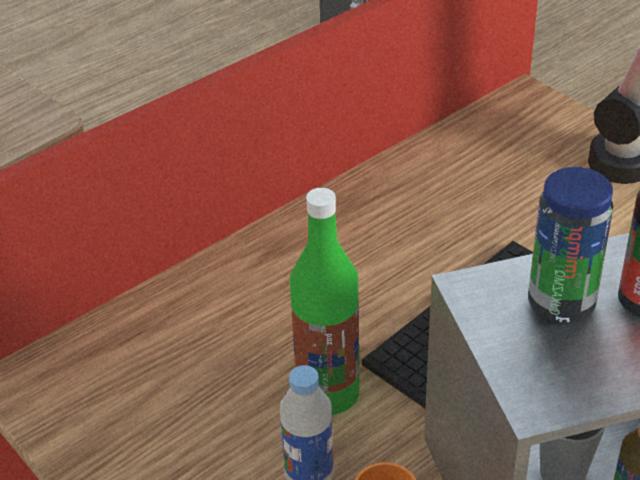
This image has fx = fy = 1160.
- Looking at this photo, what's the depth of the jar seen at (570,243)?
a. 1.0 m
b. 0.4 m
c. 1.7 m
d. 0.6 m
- a. 1.0 m
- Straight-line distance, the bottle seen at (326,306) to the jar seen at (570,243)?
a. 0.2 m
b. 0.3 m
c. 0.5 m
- b. 0.3 m
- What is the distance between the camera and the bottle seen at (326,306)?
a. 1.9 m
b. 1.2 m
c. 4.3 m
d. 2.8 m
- b. 1.2 m
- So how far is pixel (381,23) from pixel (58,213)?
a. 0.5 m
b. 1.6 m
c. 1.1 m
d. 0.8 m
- a. 0.5 m
